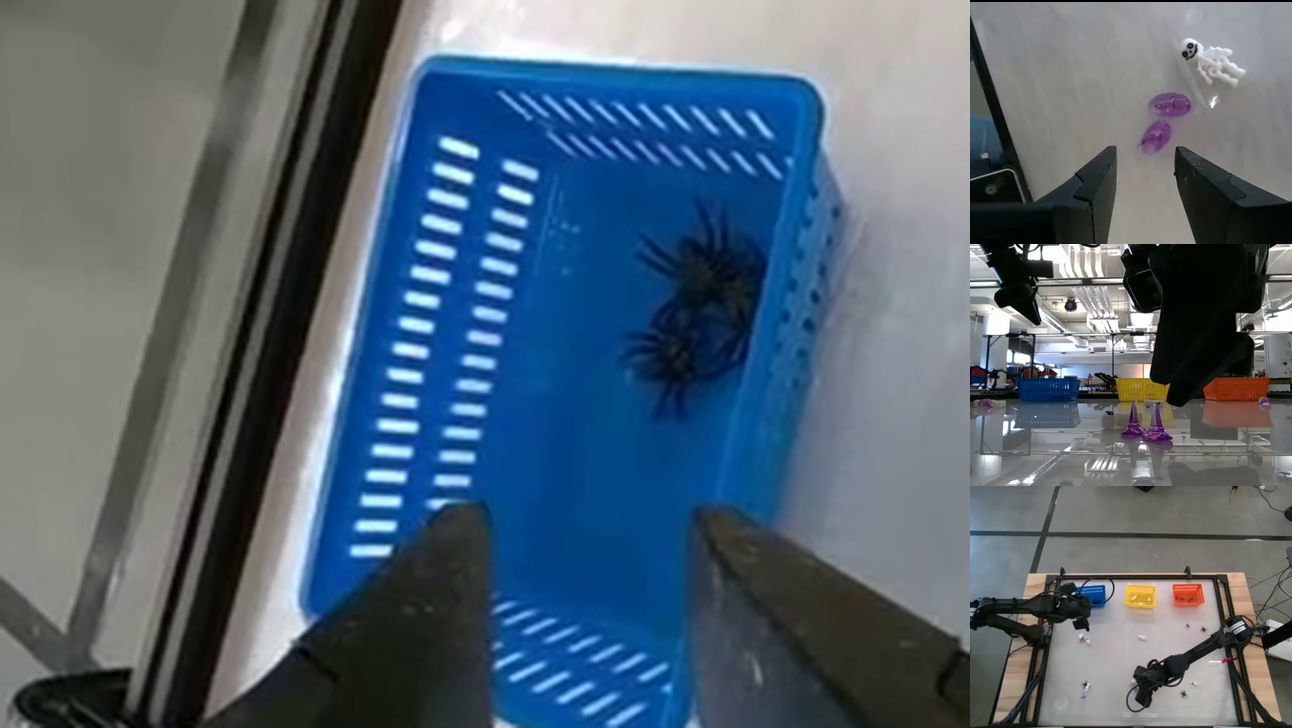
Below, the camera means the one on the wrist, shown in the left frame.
Input: Depth check: which is nearer the camera, pixel x=145, y=244 or the blue basket at x=564, y=398?
Output: blue basket at x=564, y=398
Input: How distant is the blue basket at x=564, y=398 from pixel x=838, y=536 (cm)? No need to be exact.
Output: 8
Input: Say whether pixel x=578, y=695 is located less than 10 cm from the camera that shot this. Reply YES or NO.
Output: NO.
